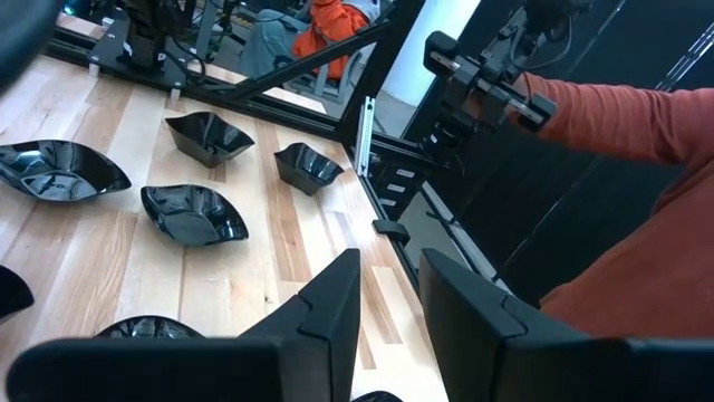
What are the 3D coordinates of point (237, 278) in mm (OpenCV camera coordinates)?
(-120, 73, 355)

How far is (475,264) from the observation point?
2331mm

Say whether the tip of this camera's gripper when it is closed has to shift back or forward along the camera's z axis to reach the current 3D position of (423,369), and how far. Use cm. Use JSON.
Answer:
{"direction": "forward", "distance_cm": 26.1}

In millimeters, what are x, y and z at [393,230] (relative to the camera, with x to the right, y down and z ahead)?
(51, 39, 544)

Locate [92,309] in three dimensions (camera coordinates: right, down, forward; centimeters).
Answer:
(-20.2, 7.9, 27.0)

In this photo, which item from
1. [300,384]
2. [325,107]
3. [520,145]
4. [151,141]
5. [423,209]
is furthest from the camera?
[423,209]

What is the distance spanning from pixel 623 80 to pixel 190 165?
2.05 metres

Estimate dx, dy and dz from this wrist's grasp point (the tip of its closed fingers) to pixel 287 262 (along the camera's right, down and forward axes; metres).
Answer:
(-0.091, 0.046, 0.294)

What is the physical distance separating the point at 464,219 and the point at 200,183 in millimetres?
2315

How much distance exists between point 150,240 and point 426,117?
3.03 metres

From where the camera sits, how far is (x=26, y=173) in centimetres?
31.6

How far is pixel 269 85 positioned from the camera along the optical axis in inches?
24.35

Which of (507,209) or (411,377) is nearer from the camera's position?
(411,377)

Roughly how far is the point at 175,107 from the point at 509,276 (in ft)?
6.97

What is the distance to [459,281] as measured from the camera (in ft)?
0.27

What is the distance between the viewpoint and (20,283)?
0.752 ft

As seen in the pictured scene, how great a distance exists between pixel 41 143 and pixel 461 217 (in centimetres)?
247.8

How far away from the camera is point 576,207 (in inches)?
75.38

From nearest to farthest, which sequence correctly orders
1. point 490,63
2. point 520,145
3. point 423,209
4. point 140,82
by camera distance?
point 490,63
point 140,82
point 520,145
point 423,209

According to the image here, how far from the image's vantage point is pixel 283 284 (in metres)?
0.38

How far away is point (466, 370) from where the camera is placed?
72mm

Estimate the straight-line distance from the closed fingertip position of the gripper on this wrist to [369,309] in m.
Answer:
0.31

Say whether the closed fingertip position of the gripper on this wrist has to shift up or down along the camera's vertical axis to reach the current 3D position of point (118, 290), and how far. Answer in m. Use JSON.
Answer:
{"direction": "down", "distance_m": 0.051}

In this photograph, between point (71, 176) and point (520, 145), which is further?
point (520, 145)

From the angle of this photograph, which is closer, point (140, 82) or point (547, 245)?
point (140, 82)

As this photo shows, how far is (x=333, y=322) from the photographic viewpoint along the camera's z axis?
63 millimetres

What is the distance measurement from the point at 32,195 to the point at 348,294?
0.36 meters
